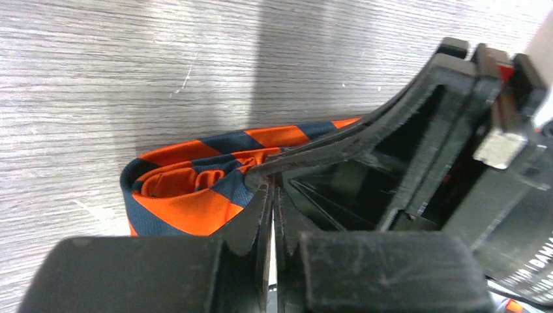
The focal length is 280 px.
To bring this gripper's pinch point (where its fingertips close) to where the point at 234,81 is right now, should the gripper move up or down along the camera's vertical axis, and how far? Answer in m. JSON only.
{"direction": "up", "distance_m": 0.060}

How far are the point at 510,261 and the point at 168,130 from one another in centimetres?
15.3

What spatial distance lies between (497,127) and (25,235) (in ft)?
0.649

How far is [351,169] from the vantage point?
118 mm

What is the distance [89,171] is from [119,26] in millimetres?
72

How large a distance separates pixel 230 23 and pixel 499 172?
0.129 meters

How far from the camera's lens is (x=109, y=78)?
0.128 meters

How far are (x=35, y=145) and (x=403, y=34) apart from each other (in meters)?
0.225

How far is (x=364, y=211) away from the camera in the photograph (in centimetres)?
12.3

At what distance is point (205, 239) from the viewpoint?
3.5 centimetres

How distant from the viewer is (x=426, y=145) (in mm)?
84

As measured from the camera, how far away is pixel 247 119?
16.9 cm

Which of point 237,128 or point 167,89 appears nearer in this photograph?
point 167,89

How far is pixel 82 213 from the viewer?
14.8 centimetres

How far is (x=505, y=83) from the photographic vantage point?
0.294 feet

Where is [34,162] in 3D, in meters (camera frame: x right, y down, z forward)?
(-0.112, 0.002, 0.129)

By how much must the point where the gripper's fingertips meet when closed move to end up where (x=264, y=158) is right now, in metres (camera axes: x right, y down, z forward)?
(-0.005, -0.018, 0.025)

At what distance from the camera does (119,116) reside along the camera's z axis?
0.137 meters

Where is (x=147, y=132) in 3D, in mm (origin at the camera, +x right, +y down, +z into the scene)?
(-67, -14, 146)

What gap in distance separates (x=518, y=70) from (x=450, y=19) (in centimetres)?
15.4

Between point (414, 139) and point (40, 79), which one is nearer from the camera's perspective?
point (414, 139)

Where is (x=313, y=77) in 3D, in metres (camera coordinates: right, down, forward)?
(0.023, -0.051, 0.177)

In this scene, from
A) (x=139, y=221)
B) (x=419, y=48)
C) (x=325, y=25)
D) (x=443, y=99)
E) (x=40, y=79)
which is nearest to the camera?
(x=443, y=99)

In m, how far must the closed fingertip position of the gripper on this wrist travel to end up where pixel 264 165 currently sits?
0.015

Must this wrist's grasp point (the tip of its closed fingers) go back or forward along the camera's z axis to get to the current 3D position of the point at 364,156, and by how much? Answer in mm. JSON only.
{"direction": "back", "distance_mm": 46}

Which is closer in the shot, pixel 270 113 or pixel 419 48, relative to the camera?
pixel 270 113

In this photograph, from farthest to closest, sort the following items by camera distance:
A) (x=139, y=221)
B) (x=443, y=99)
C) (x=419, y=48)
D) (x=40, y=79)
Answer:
(x=419, y=48) → (x=139, y=221) → (x=40, y=79) → (x=443, y=99)
